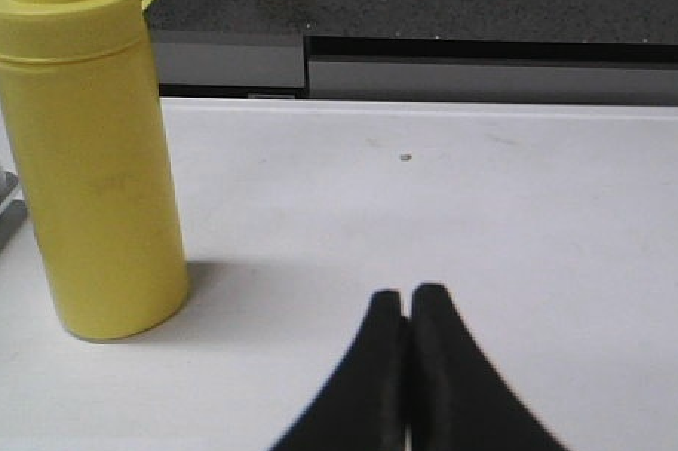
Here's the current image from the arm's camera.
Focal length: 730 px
hand-cam up/down offset from the gripper's centerline to the bottle at x=67, y=46: up: 0.007 m
the bottle at x=67, y=46 horizontal offset from tool tip: left: 0.136 m
distance camera to the bottle at x=67, y=46: 0.284 m
